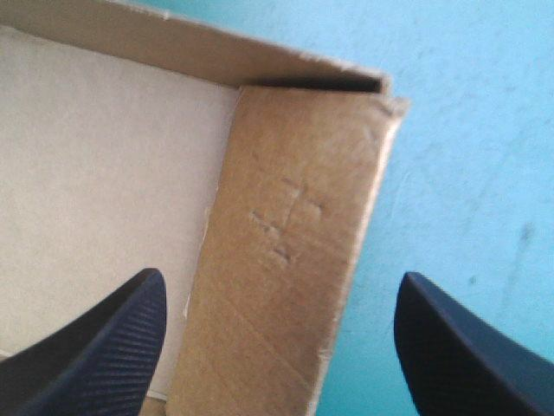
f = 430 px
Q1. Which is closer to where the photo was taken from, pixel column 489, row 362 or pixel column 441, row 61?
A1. Pixel column 489, row 362

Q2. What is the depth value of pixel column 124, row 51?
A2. 8.3 in

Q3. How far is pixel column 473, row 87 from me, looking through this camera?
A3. 8.9 in

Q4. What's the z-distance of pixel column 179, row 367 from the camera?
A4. 9.1 in

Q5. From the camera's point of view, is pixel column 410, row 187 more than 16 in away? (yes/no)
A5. No

